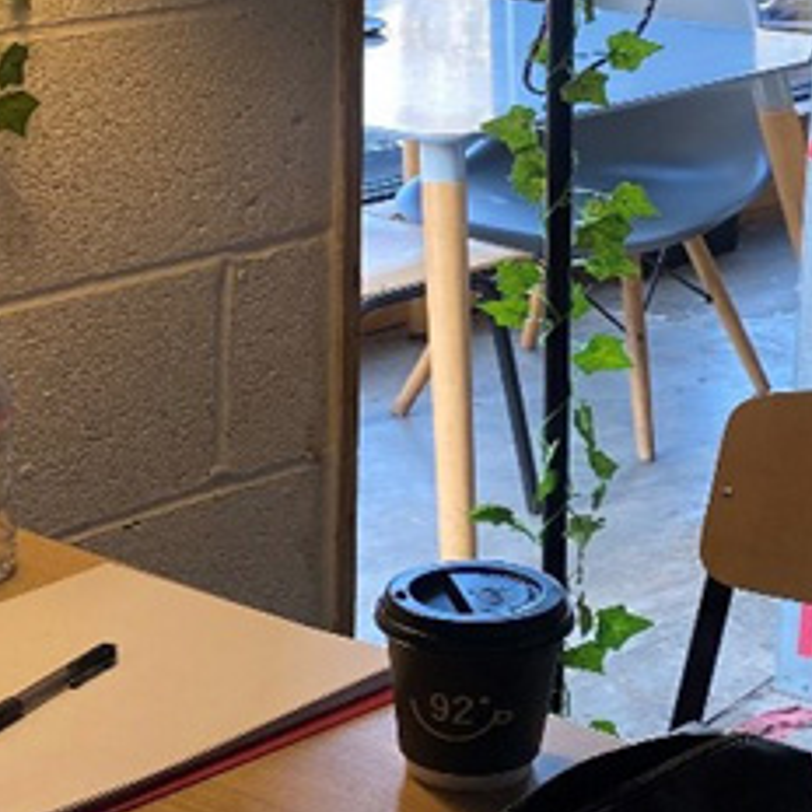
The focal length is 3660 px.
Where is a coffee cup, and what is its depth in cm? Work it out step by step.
Location: (474, 670)
Opposite edges: (467, 789), (477, 561)
Apparent size = sqrt((477 - 467)^2 + (789 - 561)^2) = 228 px
True size ≈ 10.3 cm
Distance = focal length * true size / apparent size = 3660 * 10.3 / 228 = 165.3 cm
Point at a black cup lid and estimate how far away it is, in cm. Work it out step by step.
Location: (474, 603)
Opposite edges: (376, 607), (565, 607)
Apparent size = 565 - 376 = 189 px
True size ≈ 8.6 cm
Distance = focal length * true size / apparent size = 3660 * 8.6 / 189 = 166.5 cm
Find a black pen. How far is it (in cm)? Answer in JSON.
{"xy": [33, 698], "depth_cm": 171.9}
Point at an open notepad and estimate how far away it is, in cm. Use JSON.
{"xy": [75, 733], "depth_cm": 168.9}
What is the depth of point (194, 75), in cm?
208.9
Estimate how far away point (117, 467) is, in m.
2.128
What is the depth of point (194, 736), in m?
1.691
